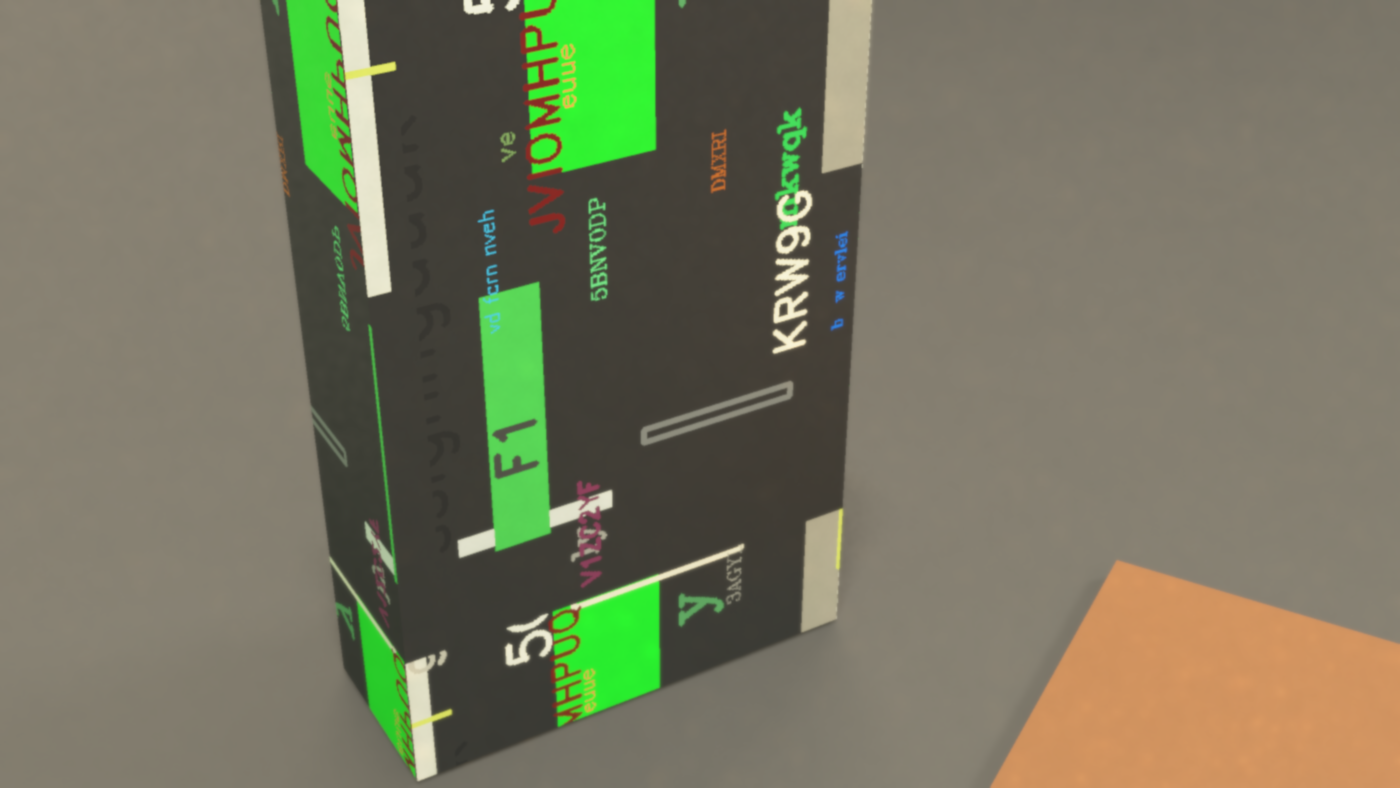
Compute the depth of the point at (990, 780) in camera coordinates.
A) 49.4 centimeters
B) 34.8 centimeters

B) 34.8 centimeters

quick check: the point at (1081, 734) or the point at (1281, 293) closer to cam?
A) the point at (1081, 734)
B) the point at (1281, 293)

A) the point at (1081, 734)

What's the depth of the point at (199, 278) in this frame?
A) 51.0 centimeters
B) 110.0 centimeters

A) 51.0 centimeters

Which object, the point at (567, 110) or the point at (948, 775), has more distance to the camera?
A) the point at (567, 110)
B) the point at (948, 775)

B) the point at (948, 775)

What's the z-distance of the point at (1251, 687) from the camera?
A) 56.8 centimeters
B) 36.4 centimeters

B) 36.4 centimeters

